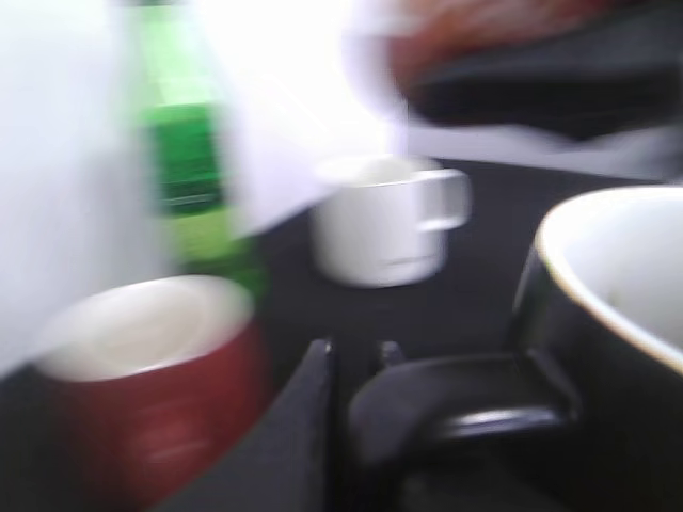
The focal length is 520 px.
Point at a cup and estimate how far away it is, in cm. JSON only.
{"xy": [390, 207], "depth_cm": 41.1}
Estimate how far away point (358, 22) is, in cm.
57.0
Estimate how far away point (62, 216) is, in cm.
35.1
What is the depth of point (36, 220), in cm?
33.8
